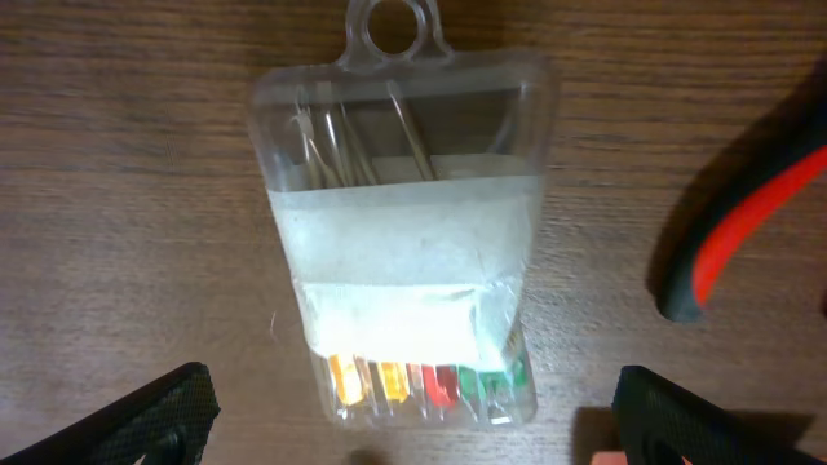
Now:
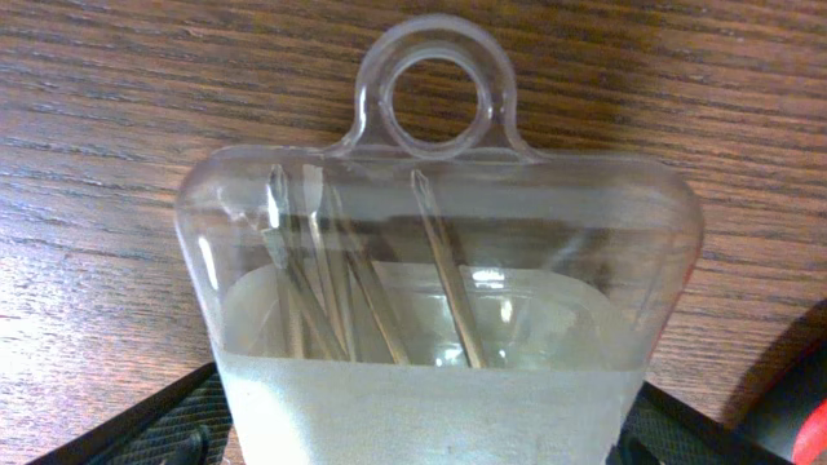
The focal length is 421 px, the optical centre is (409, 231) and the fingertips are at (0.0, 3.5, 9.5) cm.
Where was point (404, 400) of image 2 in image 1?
[390, 208]
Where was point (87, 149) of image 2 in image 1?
[173, 97]
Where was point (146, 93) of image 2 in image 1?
[211, 55]
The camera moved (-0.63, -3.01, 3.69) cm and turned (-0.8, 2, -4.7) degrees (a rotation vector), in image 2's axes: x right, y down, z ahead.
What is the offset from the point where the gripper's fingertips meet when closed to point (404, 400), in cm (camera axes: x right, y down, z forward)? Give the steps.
Match in image 1: (390, 208)
Lens distortion: small
Without the rotation = (390, 208) rotated by (0.8, -2, 4.7) degrees = (377, 200)
Shift in y = 200 - 400 = -200 px
Pixels from centre = 200 - 231 = -31 px
Depth = (focal length * move down - pixels from centre * move ahead) / shift = (421 * (-3.01) - (-31) * 3.69) / (-200) = (-1267.21 - (-114.39)) / (-200) = -1152.82 / (-200) = 5.8 cm
Right of the camera = (x - centre x) * depth / focal length = (404 - 409) * 5.8 / 421 = -0.1 cm
Down from the camera = (y - centre y) * depth / focal length = (400 - 231) * 5.8 / 421 = 2.3 cm
From the fingertips = (right, down, depth) - fingertips = (-0.1, 2.3, 5.8) - (0.0, 3.5, 9.5) = (-0.1, -1.2, -3.7) cm
Is that point where the fingertips would close? no
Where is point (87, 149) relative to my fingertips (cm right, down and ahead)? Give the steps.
Match in image 1: (173, 97)
Lens distortion: small
Without the rotation = (173, 97) rotated by (0.8, -2, 4.7) degrees = (165, 68)
Shift in y = 68 - 149 = -81 px
Pixels from centre = 68 - 231 = -163 px
Depth = (focal length * move down - pixels from centre * move ahead) / shift = (421 * (-3.01) - (-163) * 3.69) / (-81) = (-1267.21 - (-601.47)) / (-81) = -665.74 / (-81) = 8.2 cm
Right of the camera = (x - centre x) * depth / focal length = (87 - 409) * 8.2 / 421 = -6.3 cm
Down from the camera = (y - centre y) * depth / focal length = (149 - 231) * 8.2 / 421 = -1.6 cm
From the fingertips = (right, down, depth) - fingertips = (-6.3, -1.6, 8.2) - (0.0, 3.5, 9.5) = (-6.3, -5.1, -1.3) cm
Is that point where the fingertips would close? no
